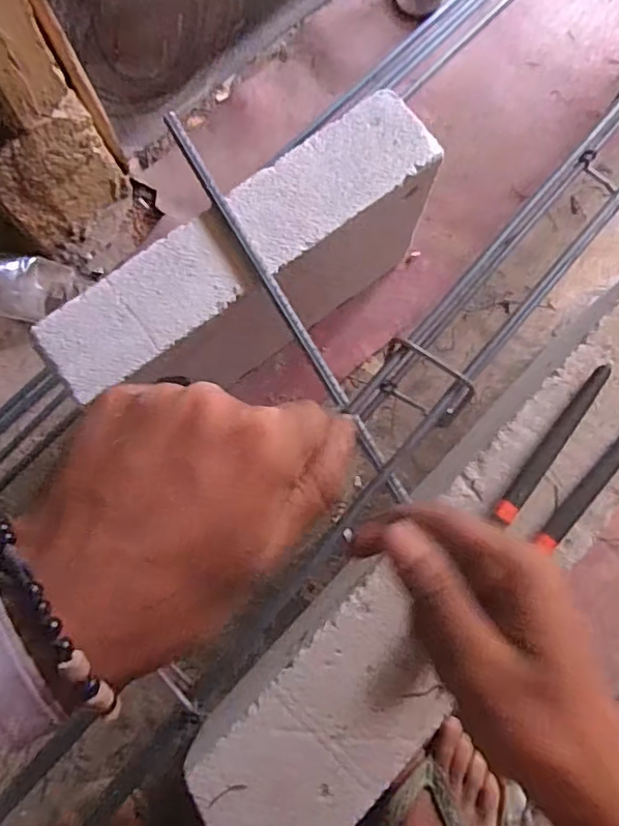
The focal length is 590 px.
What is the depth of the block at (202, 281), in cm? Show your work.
Edges: (72, 395), (437, 139)
True size ≈ 40.9 cm
Apparent size = √((437 - 72)² + (395 - 139)²) = 446 px
Depth = focal length × true size / apparent size = 590 × 40.9 / 446 = 54.1 cm
